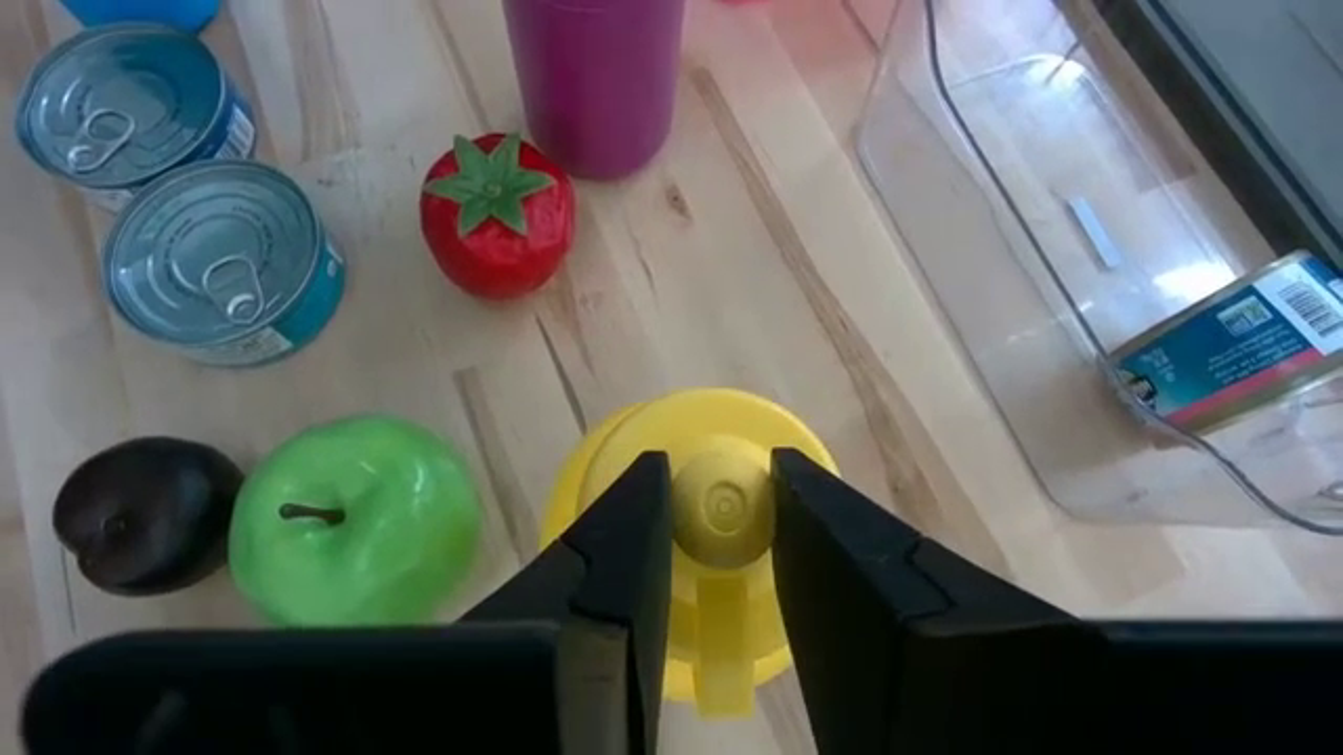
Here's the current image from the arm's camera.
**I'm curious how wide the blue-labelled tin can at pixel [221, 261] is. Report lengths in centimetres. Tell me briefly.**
Probably around 8.2 cm.

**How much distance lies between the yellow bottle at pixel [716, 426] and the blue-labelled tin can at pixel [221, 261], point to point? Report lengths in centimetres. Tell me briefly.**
Best guess: 25.8 cm.

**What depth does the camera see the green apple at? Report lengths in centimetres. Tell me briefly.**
The camera is 21.8 cm from the green apple.

